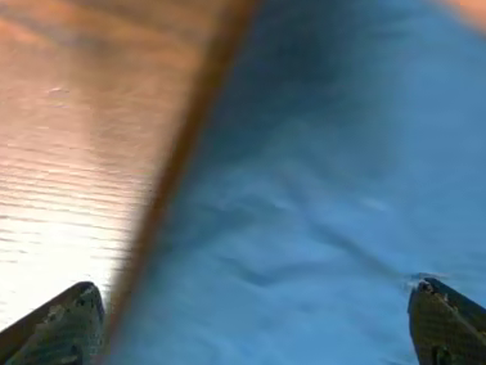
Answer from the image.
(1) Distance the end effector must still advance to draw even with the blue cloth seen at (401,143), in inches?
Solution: Along the gripper's pointing direction, the blue cloth seen at (401,143) lies ahead of the fingertips by 5.8 inches.
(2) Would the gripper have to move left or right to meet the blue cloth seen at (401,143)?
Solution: Relative to the gripper, the blue cloth seen at (401,143) is on the right.
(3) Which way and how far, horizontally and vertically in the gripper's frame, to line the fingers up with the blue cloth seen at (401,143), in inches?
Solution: The alignment correction needed for the blue cloth seen at (401,143) in the gripper's frame is 3.3 inches to the right and 1.0 inches down.
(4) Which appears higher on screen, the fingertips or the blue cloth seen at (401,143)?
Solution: In the 2D image, the blue cloth seen at (401,143) appears higher than the fingertips.
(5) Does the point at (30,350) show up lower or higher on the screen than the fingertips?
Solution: The point at (30,350) is lower in the shot.
